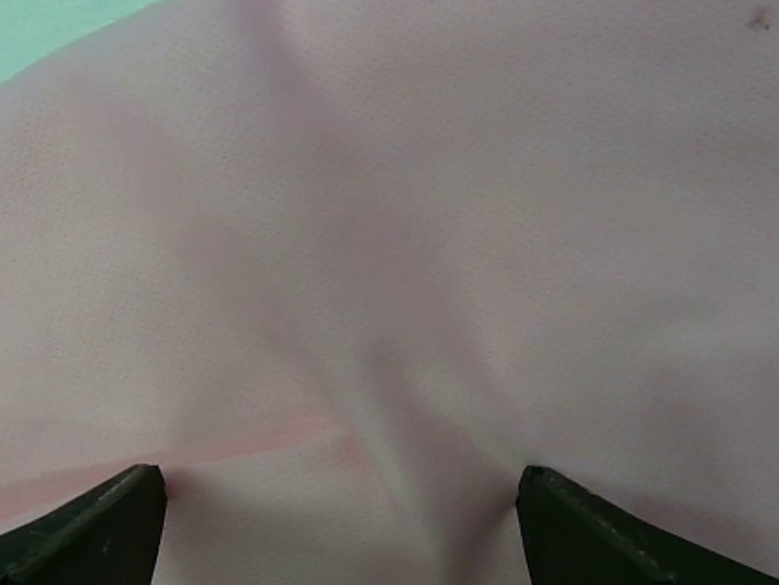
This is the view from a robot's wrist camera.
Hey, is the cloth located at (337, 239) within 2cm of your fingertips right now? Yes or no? No
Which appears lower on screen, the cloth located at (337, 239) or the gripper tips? The gripper tips
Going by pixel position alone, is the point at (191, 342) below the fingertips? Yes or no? No
